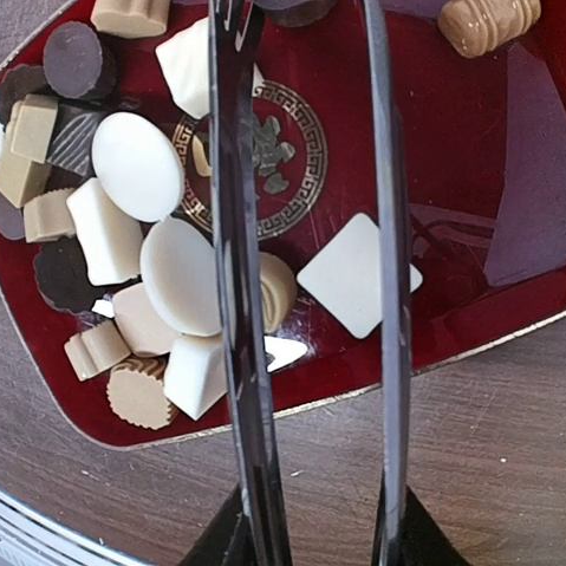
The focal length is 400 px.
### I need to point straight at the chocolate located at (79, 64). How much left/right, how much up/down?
83 millimetres to the left, then 111 millimetres up

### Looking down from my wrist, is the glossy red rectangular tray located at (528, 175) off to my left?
no

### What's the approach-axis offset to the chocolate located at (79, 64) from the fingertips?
65 millimetres

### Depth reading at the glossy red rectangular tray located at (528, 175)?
116 millimetres

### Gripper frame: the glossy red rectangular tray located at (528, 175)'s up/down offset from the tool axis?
72 millimetres up

